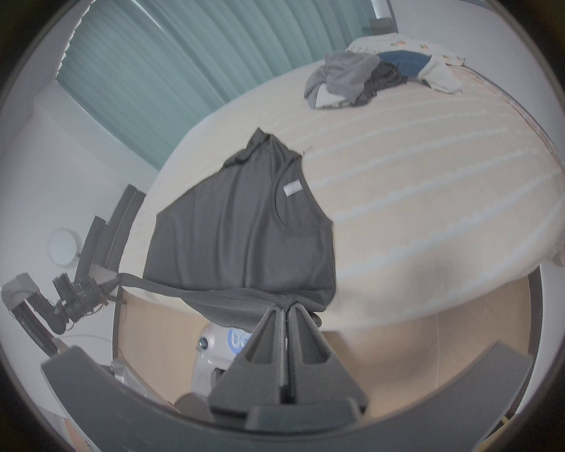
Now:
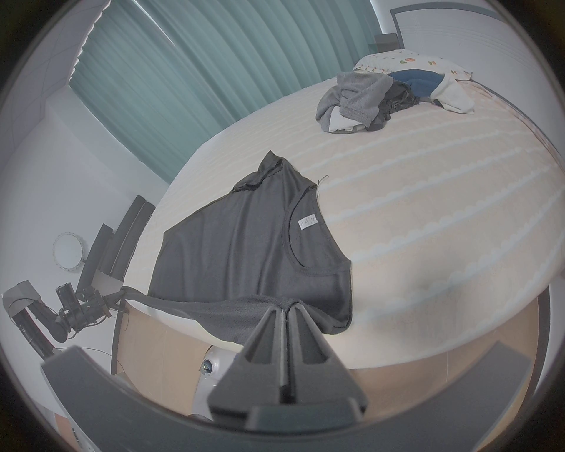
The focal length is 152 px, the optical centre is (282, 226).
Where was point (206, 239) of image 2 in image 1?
[197, 214]
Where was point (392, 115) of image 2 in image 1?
[378, 92]
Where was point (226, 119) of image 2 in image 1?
[216, 102]
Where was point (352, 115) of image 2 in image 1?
[338, 91]
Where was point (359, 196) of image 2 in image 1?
[342, 164]
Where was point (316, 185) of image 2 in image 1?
[301, 156]
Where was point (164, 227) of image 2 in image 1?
[156, 210]
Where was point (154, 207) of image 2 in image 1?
[144, 194]
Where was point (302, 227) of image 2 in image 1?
[287, 194]
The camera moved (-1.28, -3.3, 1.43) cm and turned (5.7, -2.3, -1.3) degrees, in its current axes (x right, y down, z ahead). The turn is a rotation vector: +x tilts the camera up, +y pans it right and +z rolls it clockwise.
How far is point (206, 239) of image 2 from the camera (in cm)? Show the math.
In image 1: (197, 214)
Lens distortion: too large to triangulate
Estimated depth ≈ 38.2 cm
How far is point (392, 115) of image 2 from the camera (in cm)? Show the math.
In image 1: (378, 92)
Lens distortion: too large to triangulate
Estimated depth ≈ 31.8 cm
